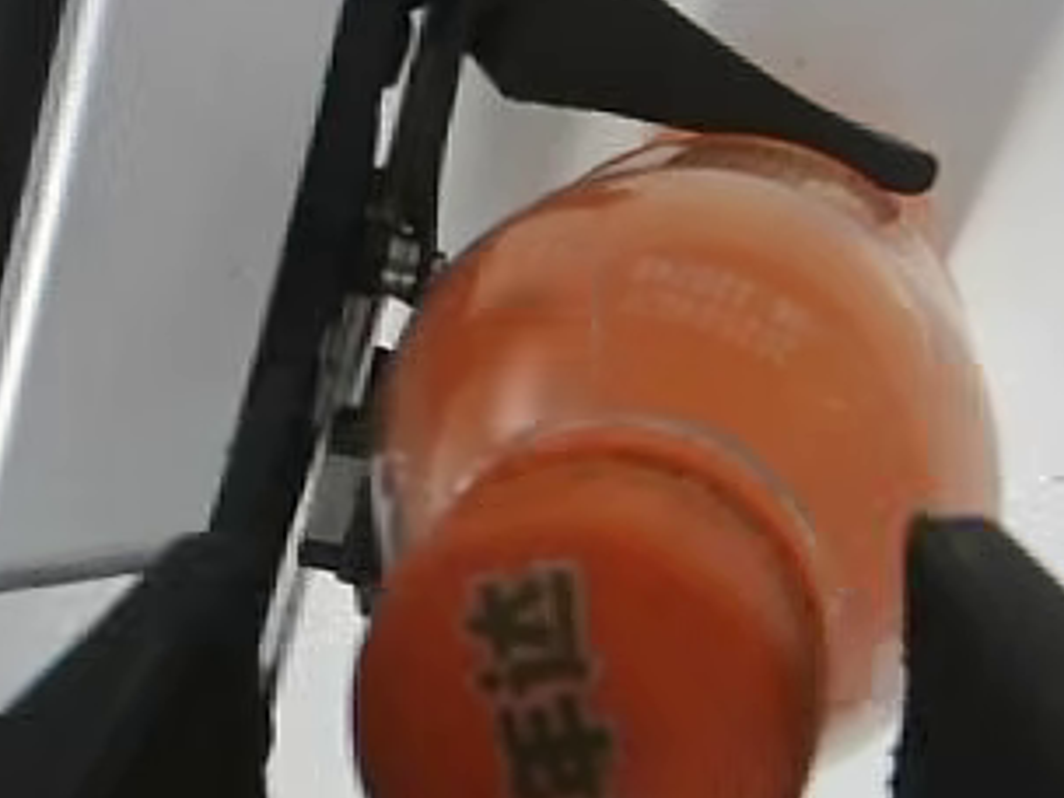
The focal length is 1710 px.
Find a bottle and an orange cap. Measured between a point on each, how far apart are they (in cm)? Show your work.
Bottle: pixel (719, 362), depth ≈ 13.5 cm
Orange cap: pixel (586, 670), depth ≈ 10.1 cm
Offset in the image plane ≈ 2.0 cm
Depth offset = 13.5 − 10.1 = 3.4 cm
Straight-line distance = √(offset in the image plane² + depth offset²) = √(2.0² + 3.4²) = 3.9 cm
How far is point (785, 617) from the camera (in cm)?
10.3
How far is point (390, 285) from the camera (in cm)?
20.9
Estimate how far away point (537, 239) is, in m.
0.155
